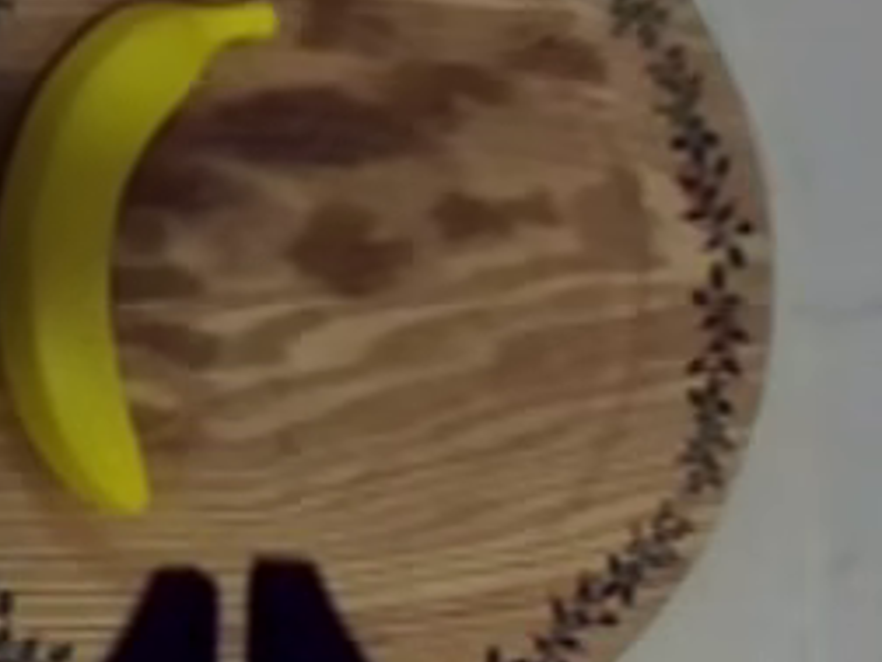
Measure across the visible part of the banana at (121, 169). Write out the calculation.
Actual span ≈ 12.5 cm
Edge pixels: (42, 459), (167, 3)
Span in pixels = sqrt((167 - 42)^2 + (459 - 3)^2) = 473 px
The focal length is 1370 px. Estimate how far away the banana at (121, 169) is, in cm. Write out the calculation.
Depth = focal length * actual span / span in pixels = 1370 * 12.5 / 473 = 36.2 cm
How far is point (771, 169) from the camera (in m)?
0.444
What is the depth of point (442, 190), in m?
0.406
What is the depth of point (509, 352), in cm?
41.7
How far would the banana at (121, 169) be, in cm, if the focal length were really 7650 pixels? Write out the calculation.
Depth = focal length * actual span / span in pixels = 7650 * 12.5 / 473 = 202.2 cm
